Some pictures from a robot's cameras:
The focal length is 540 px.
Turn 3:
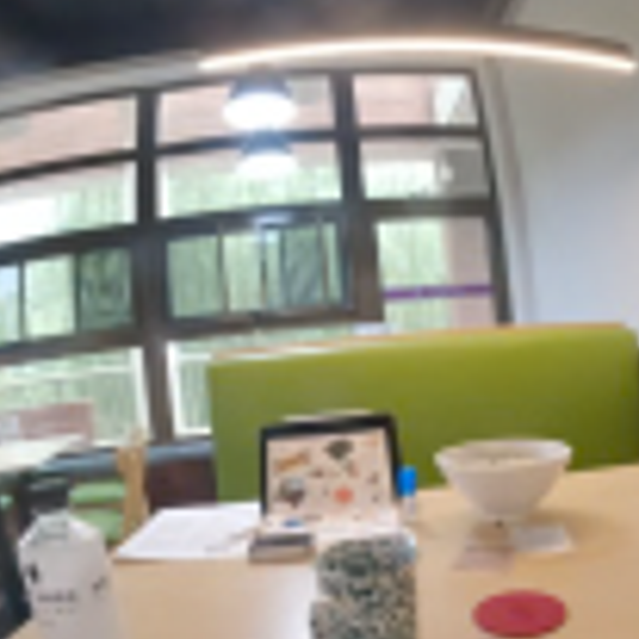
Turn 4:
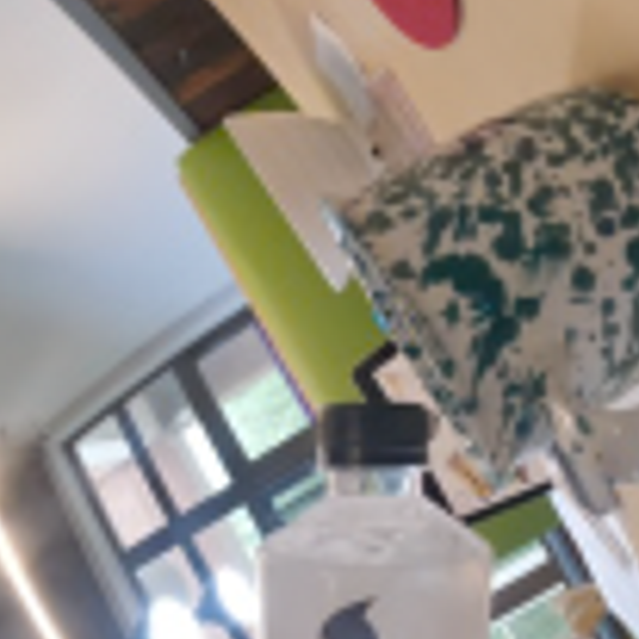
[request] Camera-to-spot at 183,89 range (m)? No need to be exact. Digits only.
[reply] 1.3
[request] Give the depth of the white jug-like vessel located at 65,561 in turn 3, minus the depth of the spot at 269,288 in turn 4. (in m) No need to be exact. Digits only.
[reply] -1.0
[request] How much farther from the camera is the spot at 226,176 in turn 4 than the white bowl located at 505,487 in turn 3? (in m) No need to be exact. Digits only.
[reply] 0.7
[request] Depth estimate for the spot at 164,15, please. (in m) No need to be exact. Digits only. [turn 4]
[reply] 1.0
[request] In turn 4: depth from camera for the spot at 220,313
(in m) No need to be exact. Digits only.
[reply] 3.4
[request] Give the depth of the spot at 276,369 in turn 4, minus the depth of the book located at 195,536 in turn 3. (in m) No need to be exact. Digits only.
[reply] 2.6
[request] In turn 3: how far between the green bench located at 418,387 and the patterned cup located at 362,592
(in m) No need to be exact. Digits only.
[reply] 1.2
